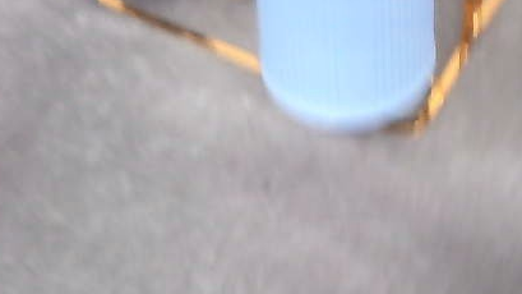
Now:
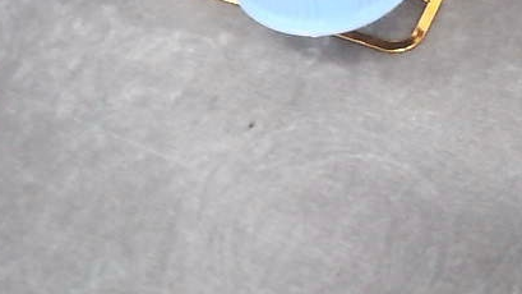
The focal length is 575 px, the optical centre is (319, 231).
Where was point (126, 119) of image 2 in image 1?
[152, 169]
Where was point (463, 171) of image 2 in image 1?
[457, 248]
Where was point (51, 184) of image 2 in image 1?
[78, 225]
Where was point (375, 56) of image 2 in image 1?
[384, 133]
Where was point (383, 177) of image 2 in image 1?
[384, 245]
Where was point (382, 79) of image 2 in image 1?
[389, 155]
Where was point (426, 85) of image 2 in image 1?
[429, 163]
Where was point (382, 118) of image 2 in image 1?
[387, 190]
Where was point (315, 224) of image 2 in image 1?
[320, 284]
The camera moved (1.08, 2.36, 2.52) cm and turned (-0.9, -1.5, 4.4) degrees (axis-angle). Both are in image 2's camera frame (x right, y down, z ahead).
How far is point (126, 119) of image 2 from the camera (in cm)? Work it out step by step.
Same point in image 1: (152, 169)
Lens distortion: small
Without the rotation = (152, 169) rotated by (0.9, 1.5, -4.4) degrees = (163, 173)
Disparity in y = 173 − 119 = 54 px
Pixels from centre = 173 − 231 = -58 px
Depth = (focal length × move down − pixels from centre × move ahead) ÷ disparity = (575 × 2.36 − (-58) × 2.52) ÷ 54 = (1357 − (-146.16)) ÷ 54 = 1503.16 ÷ 54 = 27.8 cm
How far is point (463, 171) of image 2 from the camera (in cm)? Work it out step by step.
Same point in image 1: (457, 248)
Lens distortion: small
Without the rotation = (457, 248) rotated by (0.9, 1.5, -4.4) degrees = (474, 228)
Disparity in y = 228 − 171 = 57 px
Pixels from centre = 228 − 231 = -3 px
Depth = (focal length × move down − pixels from centre × move ahead) ÷ disparity = (575 × 2.36 − (-3) × 2.52) ÷ 57 = (1357 − (-7.56)) ÷ 57 = 1364.56 ÷ 57 = 23.9 cm
